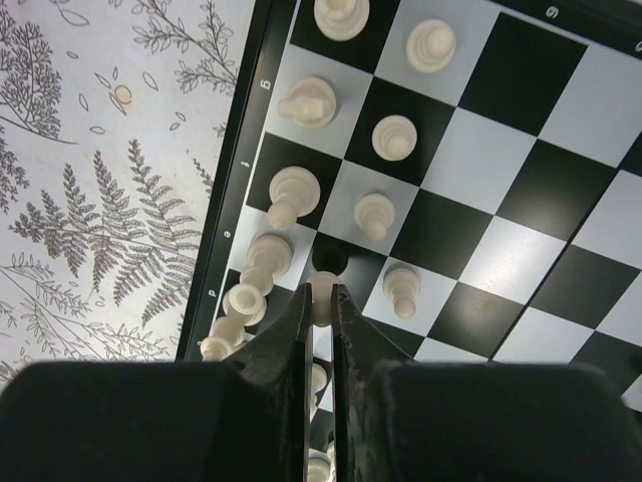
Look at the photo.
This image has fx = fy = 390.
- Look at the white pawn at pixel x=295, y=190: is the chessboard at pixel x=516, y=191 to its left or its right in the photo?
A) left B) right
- B
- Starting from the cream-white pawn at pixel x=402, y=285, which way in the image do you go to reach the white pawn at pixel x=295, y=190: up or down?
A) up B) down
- A
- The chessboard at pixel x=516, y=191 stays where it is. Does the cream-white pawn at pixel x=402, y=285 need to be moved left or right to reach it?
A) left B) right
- B
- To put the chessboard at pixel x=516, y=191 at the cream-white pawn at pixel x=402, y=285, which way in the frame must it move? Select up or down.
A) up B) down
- B
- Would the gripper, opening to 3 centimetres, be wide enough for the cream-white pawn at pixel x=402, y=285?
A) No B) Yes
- B
